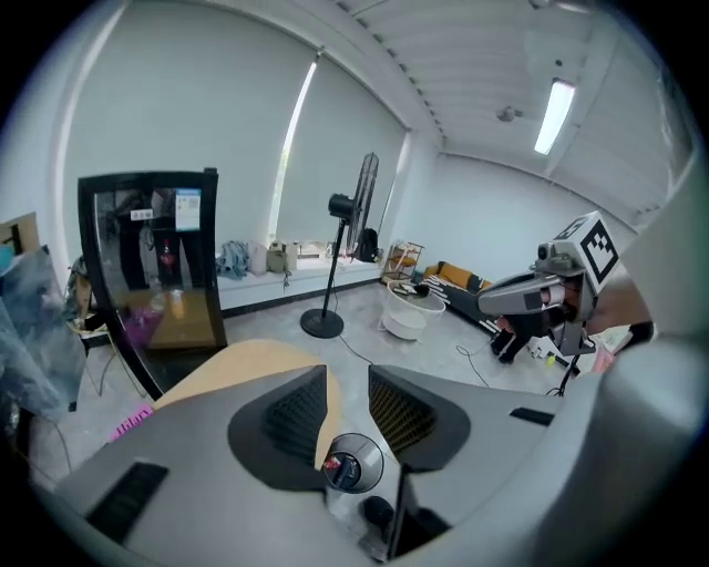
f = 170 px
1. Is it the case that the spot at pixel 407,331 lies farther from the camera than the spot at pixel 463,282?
No
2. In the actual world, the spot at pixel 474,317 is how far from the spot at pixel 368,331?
~6.0 ft
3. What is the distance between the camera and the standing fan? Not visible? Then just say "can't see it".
~3.9 ft
